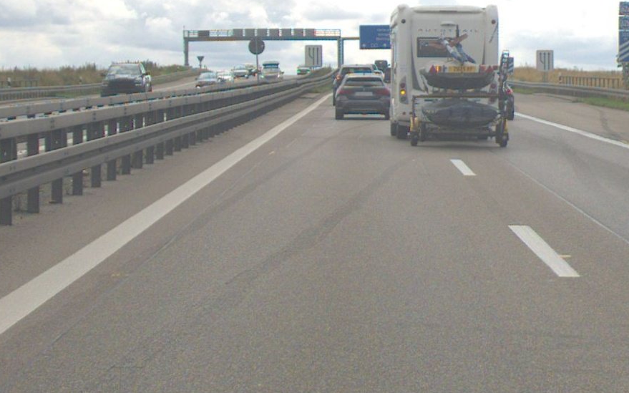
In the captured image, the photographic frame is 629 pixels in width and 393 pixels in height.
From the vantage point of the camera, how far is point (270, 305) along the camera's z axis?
621 inches

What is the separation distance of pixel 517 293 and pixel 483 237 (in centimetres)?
544

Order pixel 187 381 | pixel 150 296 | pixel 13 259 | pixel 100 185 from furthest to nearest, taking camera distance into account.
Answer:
pixel 100 185
pixel 13 259
pixel 150 296
pixel 187 381

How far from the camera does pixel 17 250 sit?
2040 cm

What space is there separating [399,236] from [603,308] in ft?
21.7

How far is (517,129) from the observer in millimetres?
47421

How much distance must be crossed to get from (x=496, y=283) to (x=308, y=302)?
1.99m

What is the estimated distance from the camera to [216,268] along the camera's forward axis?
729 inches

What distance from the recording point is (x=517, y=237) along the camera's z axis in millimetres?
22117

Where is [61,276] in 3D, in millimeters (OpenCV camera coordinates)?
(-1827, 573, 17793)

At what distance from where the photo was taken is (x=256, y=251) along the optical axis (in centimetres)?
2023

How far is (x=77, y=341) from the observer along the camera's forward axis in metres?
13.7

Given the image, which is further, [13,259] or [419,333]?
[13,259]

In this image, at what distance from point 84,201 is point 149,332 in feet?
44.8

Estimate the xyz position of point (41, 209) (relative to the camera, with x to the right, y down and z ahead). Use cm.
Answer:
(-286, 13, 2587)

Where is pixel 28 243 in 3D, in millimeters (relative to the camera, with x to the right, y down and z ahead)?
(-2468, 403, 21289)

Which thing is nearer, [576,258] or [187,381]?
[187,381]

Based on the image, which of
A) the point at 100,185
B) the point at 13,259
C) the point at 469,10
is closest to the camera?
the point at 13,259

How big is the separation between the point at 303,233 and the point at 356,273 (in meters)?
4.50

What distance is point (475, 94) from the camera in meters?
48.2

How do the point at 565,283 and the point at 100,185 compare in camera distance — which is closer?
the point at 565,283

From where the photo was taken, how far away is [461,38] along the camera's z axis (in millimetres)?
48582

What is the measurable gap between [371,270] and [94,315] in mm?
3665
